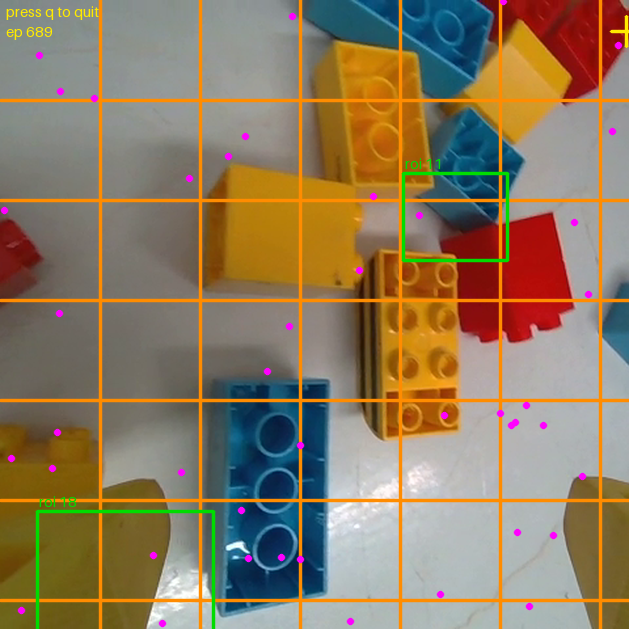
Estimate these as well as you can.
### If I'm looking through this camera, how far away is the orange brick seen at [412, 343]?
Maybe 6.9 inches.

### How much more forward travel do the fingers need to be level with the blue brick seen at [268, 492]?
Around 1.7 inches to go.

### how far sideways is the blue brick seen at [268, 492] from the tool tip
Just about 1.1 inches left.

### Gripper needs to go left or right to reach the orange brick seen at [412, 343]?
Right.

